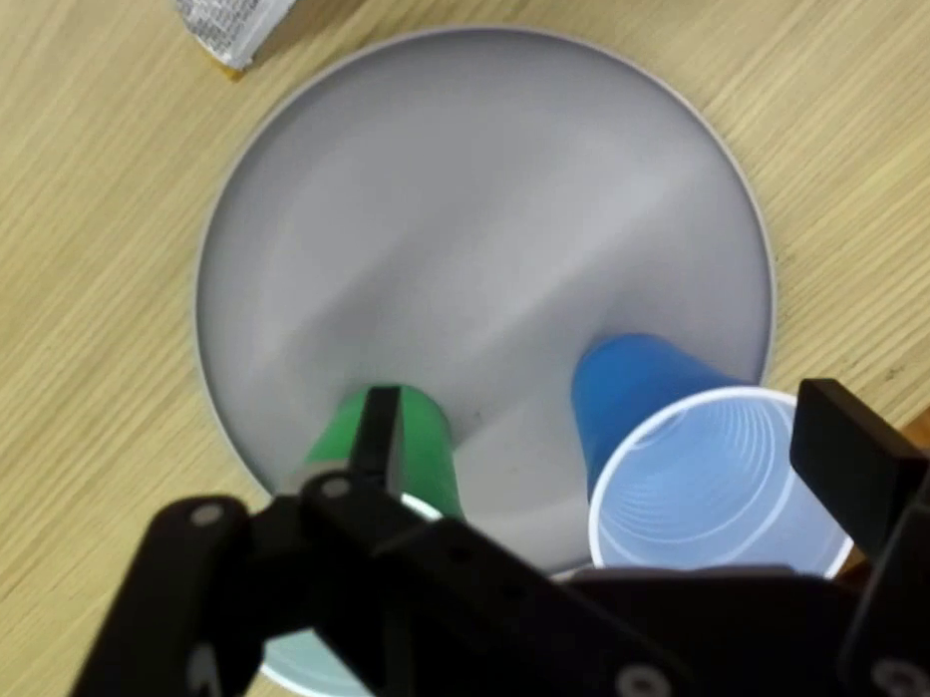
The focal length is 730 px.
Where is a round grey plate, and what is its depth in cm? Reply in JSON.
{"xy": [475, 199], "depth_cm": 32.3}
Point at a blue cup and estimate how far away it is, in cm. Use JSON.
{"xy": [634, 389], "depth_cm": 27.3}
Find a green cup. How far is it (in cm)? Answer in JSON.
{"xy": [427, 438], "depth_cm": 30.4}
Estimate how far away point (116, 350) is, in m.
0.348
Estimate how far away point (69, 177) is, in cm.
32.5
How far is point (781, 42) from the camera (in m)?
0.306
